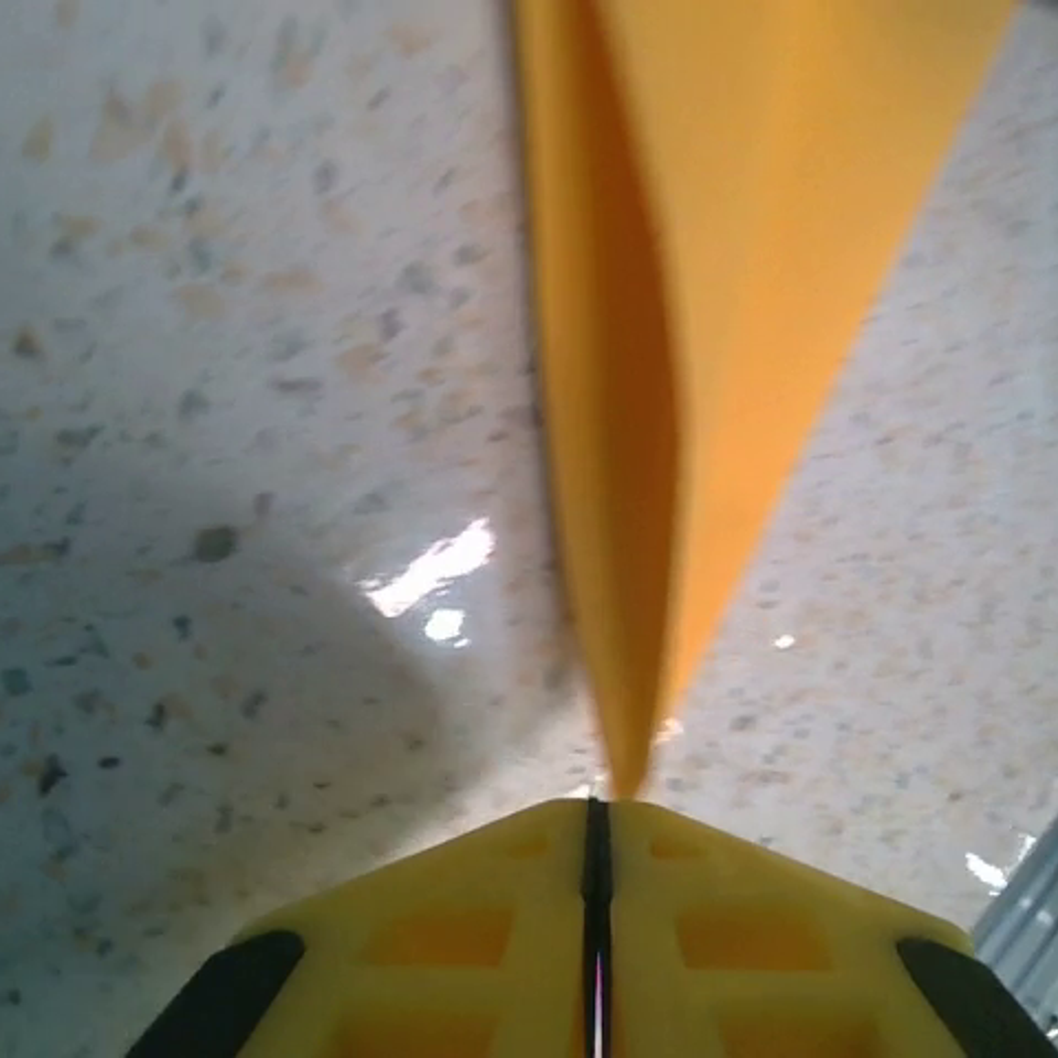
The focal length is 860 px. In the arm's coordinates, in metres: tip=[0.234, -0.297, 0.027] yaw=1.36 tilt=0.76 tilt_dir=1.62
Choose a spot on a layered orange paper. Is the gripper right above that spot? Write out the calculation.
Layered orange paper: at (735, 155)
Spot straight below the gripper: (507, 778)
Error right in the image ≈ 0.035 m
Error up in the image ≈ 0.073 m
Image right, in the arm's axes = (cos(yaw), sin(yaw)) = (cos(1.36), sin(1.36)) = (0.209, 0.978)
Image up, in the arm's axes = (-sin(yaw), cos(yaw)) = (-0.978, 0.209)
Move = error right * image right + error up * image up = 0.035 * (0.209, 0.978) + 0.073 * (-0.978, 0.209) = (-0.064, 0.049) m
Goal = tip + move = (0.234, -0.297) + (-0.064, 0.049) = (0.170, -0.248) m
Length of the move = sqrt((-0.064)^2 + 0.049^2) = 0.081 m
Lined up (within 0.02 m)? 0.081 >= 0.02, so no
